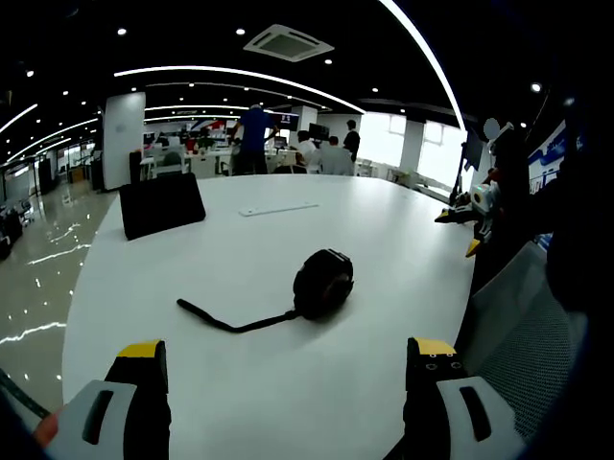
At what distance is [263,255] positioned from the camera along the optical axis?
399 millimetres

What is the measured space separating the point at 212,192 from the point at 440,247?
869mm

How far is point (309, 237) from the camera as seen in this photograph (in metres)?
0.49

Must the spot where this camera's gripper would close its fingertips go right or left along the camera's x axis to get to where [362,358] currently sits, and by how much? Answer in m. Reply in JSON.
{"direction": "right", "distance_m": 0.078}

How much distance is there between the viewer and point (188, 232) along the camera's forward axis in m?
0.45

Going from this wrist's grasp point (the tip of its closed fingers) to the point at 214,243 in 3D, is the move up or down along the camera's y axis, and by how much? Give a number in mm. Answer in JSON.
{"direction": "up", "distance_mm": 59}

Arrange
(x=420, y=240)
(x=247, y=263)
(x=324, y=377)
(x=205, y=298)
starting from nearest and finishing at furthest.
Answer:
(x=324, y=377)
(x=205, y=298)
(x=247, y=263)
(x=420, y=240)

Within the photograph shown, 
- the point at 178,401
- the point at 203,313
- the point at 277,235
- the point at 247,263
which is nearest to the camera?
the point at 178,401

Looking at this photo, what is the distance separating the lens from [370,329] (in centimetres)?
26.2

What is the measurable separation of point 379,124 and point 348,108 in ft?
4.17

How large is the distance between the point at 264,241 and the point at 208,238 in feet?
0.42

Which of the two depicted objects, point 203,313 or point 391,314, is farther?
point 391,314

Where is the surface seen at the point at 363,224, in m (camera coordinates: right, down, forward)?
(0.209, -0.061, 0.626)

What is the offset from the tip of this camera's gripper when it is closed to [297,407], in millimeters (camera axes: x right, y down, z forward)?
(-3, 109, 44)

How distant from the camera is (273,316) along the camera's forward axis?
0.27m

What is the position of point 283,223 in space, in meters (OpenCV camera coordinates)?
(-0.038, -0.055, 0.552)

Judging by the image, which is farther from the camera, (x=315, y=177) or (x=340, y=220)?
(x=315, y=177)

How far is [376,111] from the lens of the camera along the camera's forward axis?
5295mm

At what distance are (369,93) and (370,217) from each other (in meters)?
5.74

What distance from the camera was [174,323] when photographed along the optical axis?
0.23 m

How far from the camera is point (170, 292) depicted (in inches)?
10.70

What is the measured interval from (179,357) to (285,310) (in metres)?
0.16

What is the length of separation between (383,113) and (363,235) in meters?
6.76

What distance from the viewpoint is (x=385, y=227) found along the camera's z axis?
0.63 meters

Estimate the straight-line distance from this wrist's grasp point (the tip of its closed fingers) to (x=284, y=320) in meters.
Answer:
0.16

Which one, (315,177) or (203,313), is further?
(315,177)

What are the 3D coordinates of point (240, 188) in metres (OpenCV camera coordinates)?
(-0.250, -0.244, 0.850)
